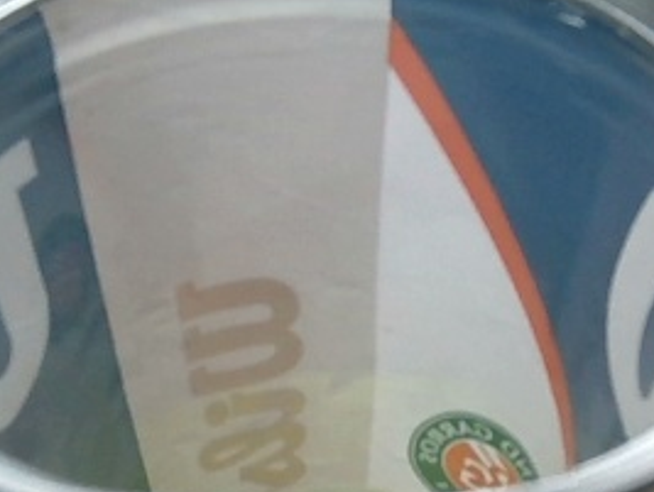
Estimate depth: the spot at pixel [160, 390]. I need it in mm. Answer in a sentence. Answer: Seen from the camera, the spot at pixel [160, 390] lies at a depth of 152 millimetres.
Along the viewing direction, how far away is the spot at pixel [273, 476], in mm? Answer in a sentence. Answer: The distance between the lens and the spot at pixel [273, 476] is 168 millimetres.
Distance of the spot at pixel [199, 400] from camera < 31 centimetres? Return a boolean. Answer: True
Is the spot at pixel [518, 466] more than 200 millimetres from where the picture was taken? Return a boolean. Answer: False
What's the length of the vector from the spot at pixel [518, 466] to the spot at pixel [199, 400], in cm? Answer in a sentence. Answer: A string stretched from the spot at pixel [518, 466] to the spot at pixel [199, 400] would measure 5.3 centimetres.
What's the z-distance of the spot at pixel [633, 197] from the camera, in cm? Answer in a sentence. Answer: Relative to the camera, the spot at pixel [633, 197] sits at a depth of 12.1 centimetres.
